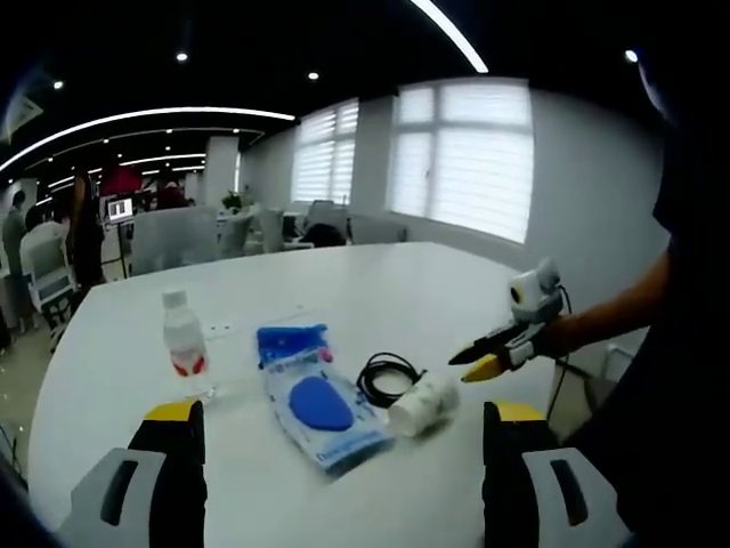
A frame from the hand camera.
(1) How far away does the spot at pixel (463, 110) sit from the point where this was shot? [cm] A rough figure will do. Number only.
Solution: 194
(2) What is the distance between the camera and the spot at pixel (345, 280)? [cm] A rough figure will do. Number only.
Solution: 87
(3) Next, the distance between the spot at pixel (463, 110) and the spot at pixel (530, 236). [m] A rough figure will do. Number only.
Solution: 1.56
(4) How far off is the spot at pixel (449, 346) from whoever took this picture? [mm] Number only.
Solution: 512
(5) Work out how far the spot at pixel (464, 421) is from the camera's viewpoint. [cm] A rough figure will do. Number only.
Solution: 31
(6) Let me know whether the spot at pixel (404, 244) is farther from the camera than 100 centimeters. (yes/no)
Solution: yes
